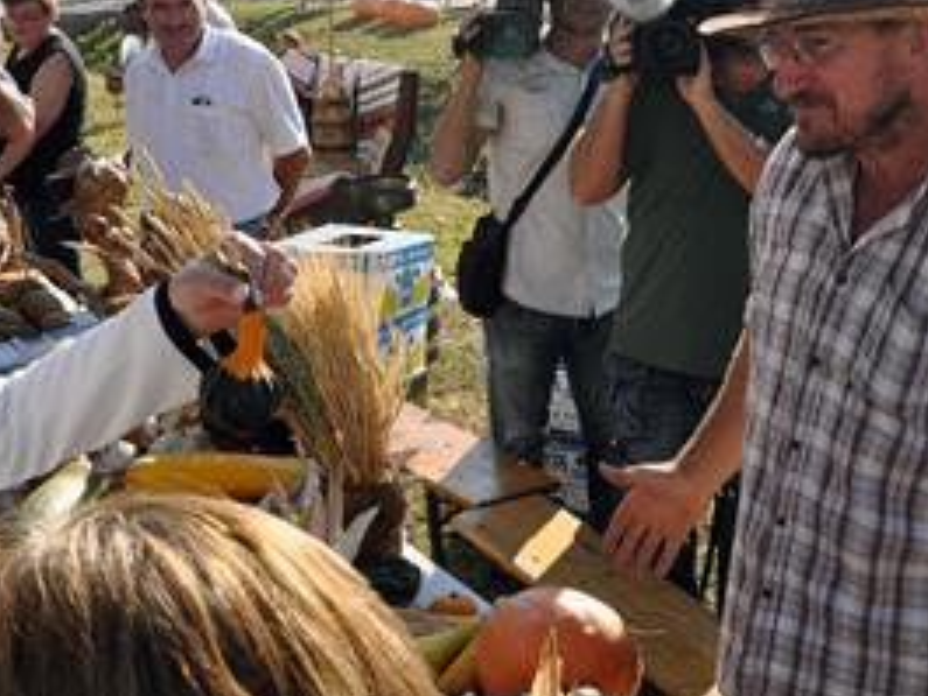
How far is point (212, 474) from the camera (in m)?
3.033
